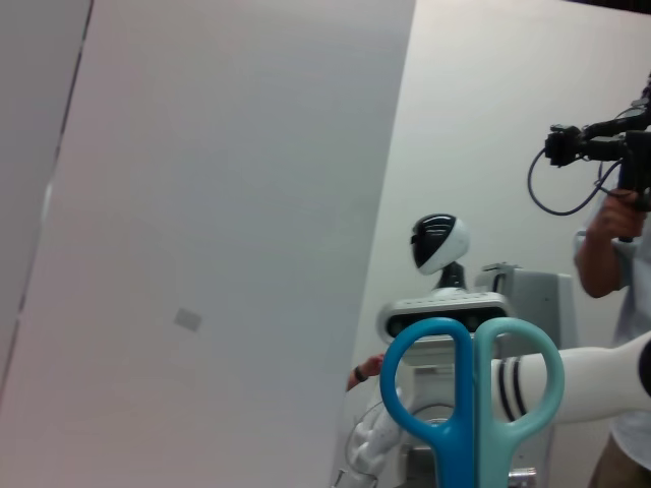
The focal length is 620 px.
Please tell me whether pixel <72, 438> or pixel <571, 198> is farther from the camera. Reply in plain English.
Pixel <571, 198> is further.
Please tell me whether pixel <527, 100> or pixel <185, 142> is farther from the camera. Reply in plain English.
Pixel <527, 100> is further.
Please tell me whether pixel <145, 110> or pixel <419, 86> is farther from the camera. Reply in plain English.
Pixel <419, 86> is further.
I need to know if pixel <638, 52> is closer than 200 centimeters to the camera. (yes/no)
No.
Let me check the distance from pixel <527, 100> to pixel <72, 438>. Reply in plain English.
Best guess: 229 centimeters.
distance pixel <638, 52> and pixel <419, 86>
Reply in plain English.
Around 91 centimeters, point to point.
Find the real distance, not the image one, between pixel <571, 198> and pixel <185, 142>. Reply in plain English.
Close to 213 centimeters.
